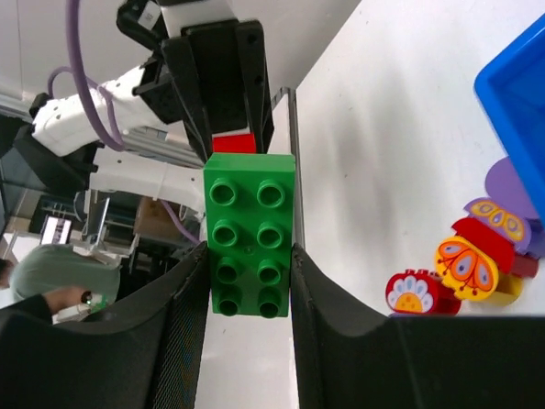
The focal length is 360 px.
Q: Compare the depth of the surface at (216,29) and the green eight-stud lego at (249,236). Which is farther? Reply in plain English.
A: The surface at (216,29), I'd say.
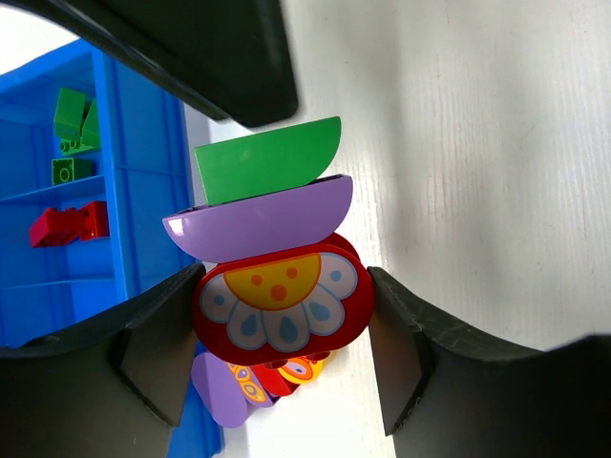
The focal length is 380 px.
Q: Compare the depth of the surface at (47,65) and the purple block at (259,223). Which is farther? Reply in plain English.
A: The surface at (47,65), I'd say.
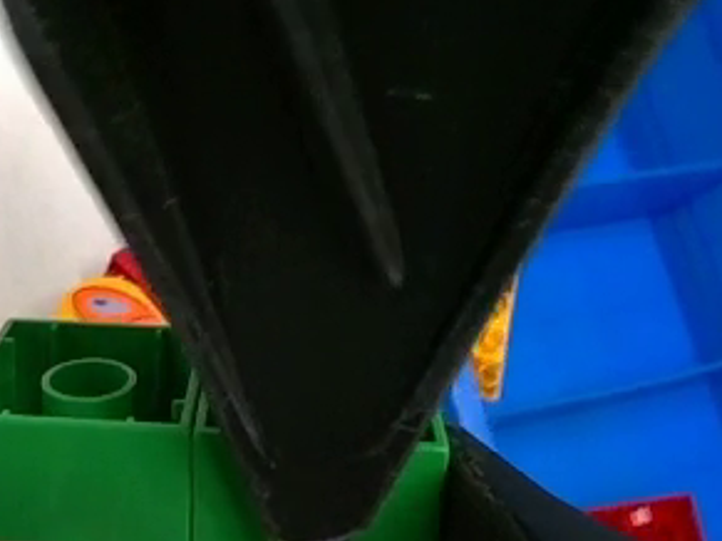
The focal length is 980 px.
Q: Compare the depth of the surface at (343,492) and the surface at (626,316). Which is farther? Reply in plain English.
A: The surface at (626,316), I'd say.
